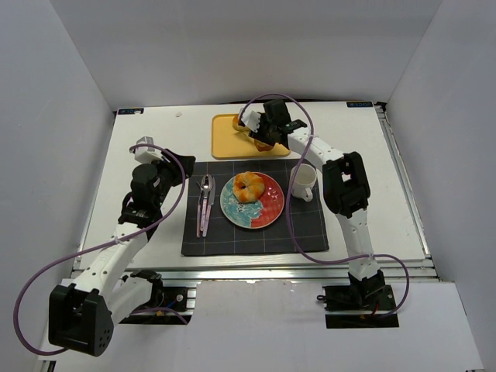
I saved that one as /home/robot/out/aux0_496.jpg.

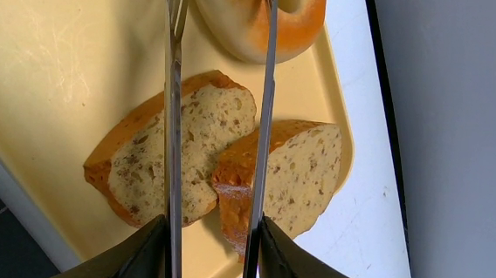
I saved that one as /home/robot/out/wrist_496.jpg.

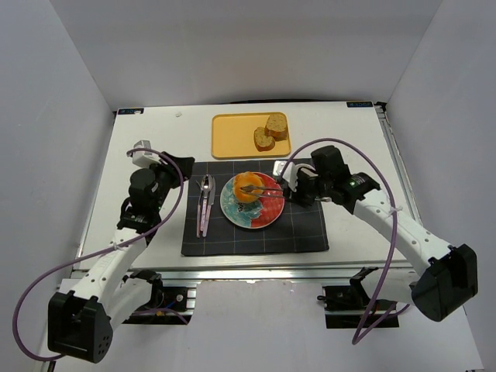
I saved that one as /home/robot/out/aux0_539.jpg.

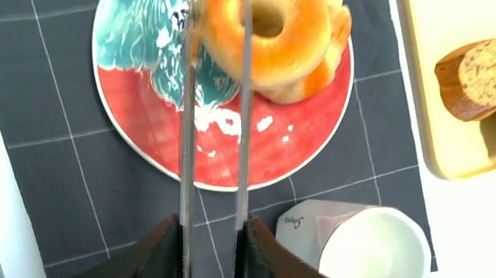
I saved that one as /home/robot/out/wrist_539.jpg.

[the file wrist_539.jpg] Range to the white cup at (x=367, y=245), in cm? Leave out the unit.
23.2
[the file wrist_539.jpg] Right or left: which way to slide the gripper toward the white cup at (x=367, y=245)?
right
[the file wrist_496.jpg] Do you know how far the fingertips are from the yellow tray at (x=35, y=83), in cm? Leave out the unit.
10.9
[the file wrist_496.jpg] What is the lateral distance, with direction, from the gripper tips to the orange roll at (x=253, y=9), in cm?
right by 2.0
